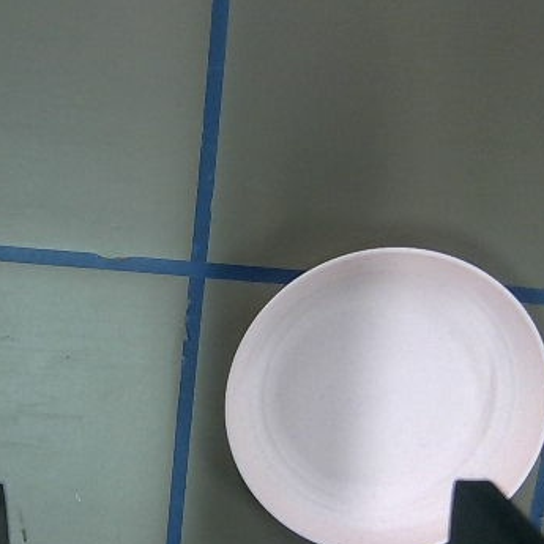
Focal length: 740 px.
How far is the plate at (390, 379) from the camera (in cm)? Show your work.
Physical size ≈ 19.8 cm
Edge pixels: (254, 494), (520, 302)
Size in the image = √((520 − 254)² + (494 − 302)²) = 328 px
Depth = focal length × physical size ÷ size in the image = 740 × 19.8 ÷ 328 = 44.7 cm
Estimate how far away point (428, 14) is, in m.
0.426
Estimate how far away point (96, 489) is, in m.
0.497
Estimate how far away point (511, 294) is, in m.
0.461
